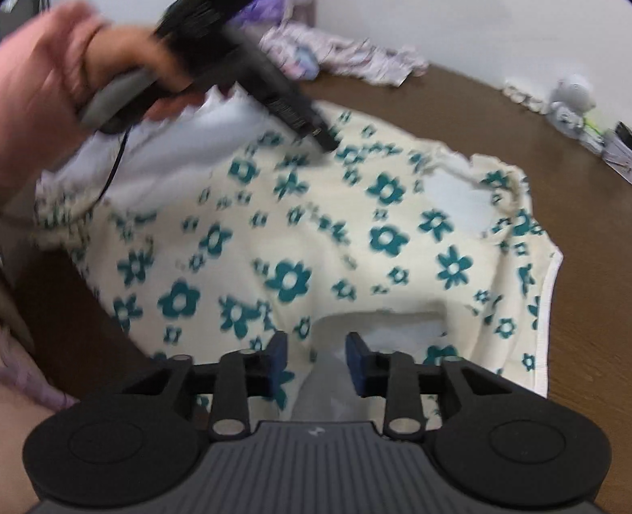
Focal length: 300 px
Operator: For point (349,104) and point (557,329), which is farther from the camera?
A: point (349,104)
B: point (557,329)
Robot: A
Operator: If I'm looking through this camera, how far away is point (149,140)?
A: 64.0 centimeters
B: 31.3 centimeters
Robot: B
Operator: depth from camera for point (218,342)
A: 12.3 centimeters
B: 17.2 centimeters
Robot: B
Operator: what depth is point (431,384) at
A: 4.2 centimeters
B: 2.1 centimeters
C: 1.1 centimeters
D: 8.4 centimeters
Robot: D
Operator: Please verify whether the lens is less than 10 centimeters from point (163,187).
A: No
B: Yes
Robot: A
